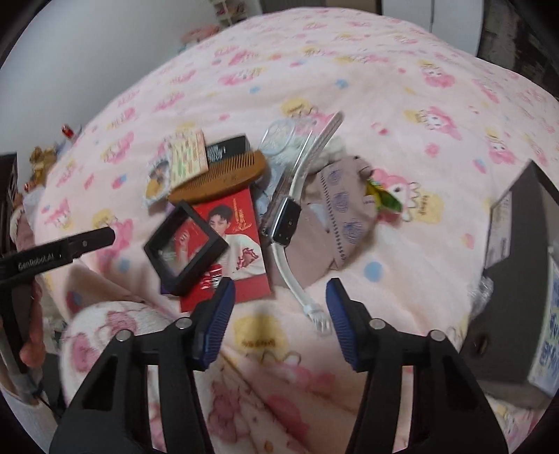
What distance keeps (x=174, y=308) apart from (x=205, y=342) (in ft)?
0.472

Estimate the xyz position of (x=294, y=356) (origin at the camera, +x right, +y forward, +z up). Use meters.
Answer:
(0.013, 0.142, -0.097)

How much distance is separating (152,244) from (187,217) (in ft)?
0.155

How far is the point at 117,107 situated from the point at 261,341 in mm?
765

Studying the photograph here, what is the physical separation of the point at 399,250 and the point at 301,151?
13.9cm

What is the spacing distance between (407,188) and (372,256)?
98 mm

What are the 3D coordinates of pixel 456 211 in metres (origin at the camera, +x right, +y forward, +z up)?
(0.206, 0.184, 0.019)

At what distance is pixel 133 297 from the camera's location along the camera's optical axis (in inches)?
7.59

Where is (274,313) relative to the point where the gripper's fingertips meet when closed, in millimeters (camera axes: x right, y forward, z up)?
(-4, 33, -31)

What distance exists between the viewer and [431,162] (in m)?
0.216

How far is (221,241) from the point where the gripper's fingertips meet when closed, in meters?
0.075

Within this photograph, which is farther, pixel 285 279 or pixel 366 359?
pixel 285 279

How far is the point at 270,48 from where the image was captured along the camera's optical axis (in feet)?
1.433

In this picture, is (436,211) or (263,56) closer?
(436,211)

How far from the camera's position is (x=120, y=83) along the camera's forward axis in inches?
44.49

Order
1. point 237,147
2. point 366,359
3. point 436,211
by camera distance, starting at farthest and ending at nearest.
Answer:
point 237,147, point 436,211, point 366,359

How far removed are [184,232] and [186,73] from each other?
53.8cm

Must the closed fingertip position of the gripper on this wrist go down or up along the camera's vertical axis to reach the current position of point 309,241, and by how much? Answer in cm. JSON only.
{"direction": "up", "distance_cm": 2.4}

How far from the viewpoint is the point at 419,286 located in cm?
15.9

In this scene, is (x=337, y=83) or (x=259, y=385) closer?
(x=259, y=385)

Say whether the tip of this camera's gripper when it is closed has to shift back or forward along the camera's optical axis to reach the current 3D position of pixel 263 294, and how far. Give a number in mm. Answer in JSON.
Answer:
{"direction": "forward", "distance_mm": 36}

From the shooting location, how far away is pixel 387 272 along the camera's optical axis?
171 millimetres

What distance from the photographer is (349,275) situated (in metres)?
0.174

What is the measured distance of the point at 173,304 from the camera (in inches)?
7.42

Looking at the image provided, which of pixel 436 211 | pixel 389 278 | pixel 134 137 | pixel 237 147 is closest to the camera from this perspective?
pixel 389 278

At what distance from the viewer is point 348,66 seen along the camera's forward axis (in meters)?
0.285

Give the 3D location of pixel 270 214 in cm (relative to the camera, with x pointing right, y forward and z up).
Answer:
(-0.7, 20.3, 1.3)
